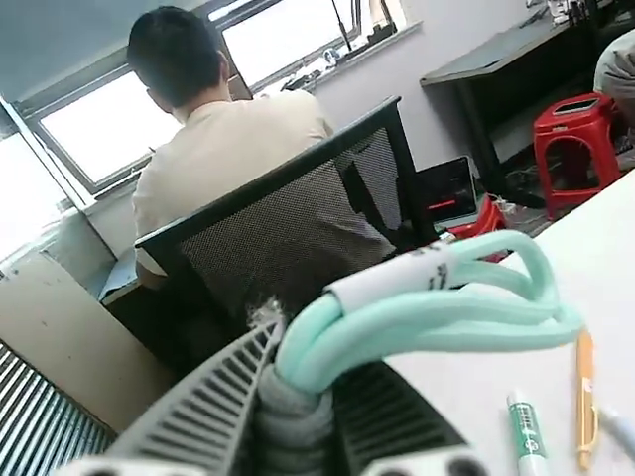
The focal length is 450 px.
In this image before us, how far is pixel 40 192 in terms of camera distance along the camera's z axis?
1569 mm

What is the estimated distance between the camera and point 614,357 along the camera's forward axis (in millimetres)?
375

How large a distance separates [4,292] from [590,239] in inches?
44.02

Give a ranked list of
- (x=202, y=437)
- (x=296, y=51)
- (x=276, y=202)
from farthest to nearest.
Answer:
(x=296, y=51)
(x=276, y=202)
(x=202, y=437)

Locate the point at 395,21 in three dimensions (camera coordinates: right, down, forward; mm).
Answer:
(385, -1100, 2266)

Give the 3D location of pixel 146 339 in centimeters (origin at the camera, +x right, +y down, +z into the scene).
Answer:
(-56.5, 32.8, 147.2)

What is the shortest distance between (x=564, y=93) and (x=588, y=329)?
243.9cm

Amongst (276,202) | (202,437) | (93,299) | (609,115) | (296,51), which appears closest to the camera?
(202,437)

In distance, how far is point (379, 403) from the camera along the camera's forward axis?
0.091m

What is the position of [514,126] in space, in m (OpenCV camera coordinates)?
(1.034, -0.599, 2.378)

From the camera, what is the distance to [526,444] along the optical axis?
32.7 cm

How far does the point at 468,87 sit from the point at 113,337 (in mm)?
1941

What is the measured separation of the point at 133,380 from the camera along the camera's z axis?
1.212 m

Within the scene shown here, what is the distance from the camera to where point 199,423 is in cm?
8.5

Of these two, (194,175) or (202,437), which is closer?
(202,437)

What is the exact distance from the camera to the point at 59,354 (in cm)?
101.3

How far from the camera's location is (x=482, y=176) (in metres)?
2.395

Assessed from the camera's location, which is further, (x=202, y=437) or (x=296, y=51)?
(x=296, y=51)

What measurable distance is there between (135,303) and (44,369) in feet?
1.679

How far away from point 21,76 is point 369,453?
2216 mm

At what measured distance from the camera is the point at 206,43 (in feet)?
3.073

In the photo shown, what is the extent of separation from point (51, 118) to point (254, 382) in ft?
7.219

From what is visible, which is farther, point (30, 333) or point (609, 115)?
point (609, 115)
